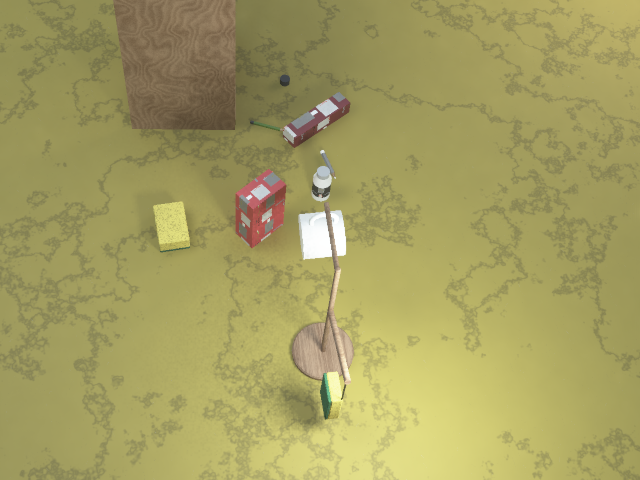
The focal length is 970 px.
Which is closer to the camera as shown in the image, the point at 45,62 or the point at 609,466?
the point at 609,466

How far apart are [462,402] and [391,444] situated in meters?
0.183

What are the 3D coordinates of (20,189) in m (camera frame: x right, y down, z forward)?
(-0.696, -0.117, 2.253)

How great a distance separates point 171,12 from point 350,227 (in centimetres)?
63.4

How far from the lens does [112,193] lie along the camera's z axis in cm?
226.7

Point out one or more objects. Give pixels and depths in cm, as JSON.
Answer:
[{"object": "box", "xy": [316, 120], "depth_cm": 237.2}, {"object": "mug", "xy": [320, 235], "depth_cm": 190.5}]

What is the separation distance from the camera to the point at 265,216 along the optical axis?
7.053 ft

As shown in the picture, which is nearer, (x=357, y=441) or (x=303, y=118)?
(x=357, y=441)

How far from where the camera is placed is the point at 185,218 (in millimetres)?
2202

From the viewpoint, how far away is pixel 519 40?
2616mm

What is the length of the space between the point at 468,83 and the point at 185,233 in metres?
0.864

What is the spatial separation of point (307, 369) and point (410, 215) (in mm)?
476

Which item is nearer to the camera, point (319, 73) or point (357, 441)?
point (357, 441)

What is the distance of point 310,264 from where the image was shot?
7.244ft

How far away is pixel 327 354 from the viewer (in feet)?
6.825

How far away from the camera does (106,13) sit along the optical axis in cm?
255.4

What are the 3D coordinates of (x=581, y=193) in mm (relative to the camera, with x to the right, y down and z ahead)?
(639, -114, 2368)

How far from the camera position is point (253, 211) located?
2084 millimetres
